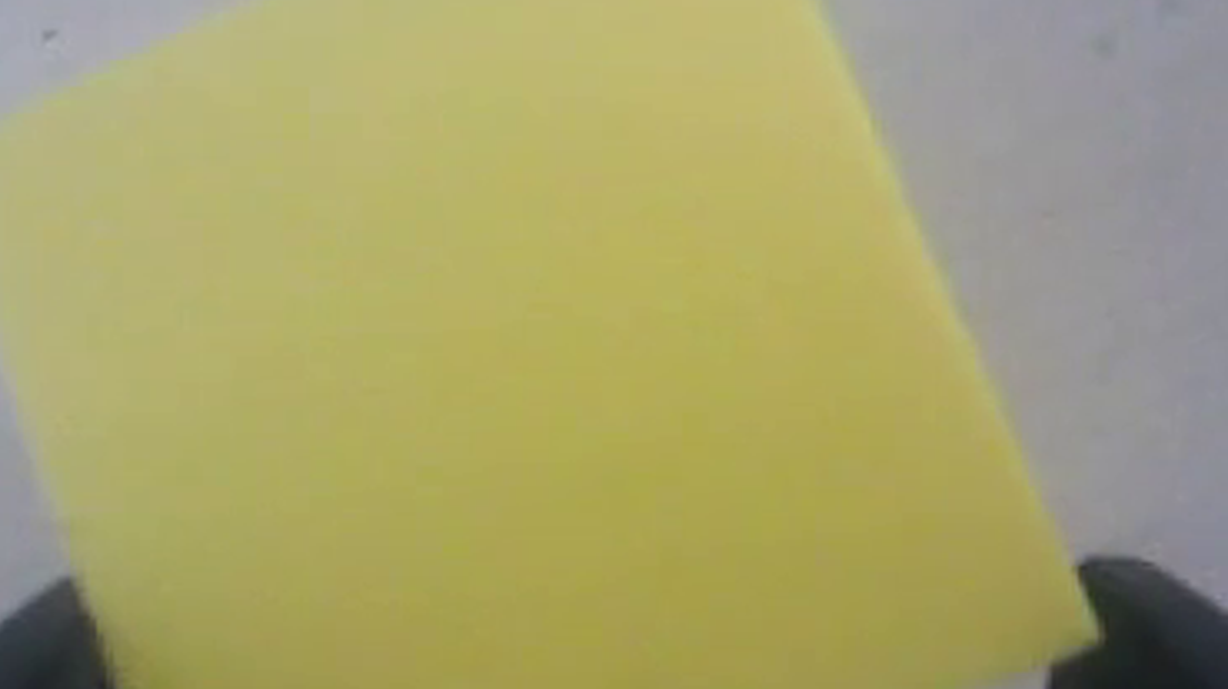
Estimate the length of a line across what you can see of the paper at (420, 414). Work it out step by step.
Real size ~ 6.1 cm
Edge pixels: (75, 561), (902, 210)
Size in the image = sqrt((902 - 75)**2 + (561 - 210)**2) = 898 px
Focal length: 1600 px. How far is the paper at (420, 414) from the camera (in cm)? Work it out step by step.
Depth = focal length * real size / size in the image = 1600 * 6.1 / 898 = 10.9 cm
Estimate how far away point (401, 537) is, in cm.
10.7
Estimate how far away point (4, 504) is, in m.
0.175
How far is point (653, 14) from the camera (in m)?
0.108
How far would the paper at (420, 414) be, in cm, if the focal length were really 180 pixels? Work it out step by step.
Depth = focal length * real size / size in the image = 180 * 6.1 / 898 = 1.2 cm
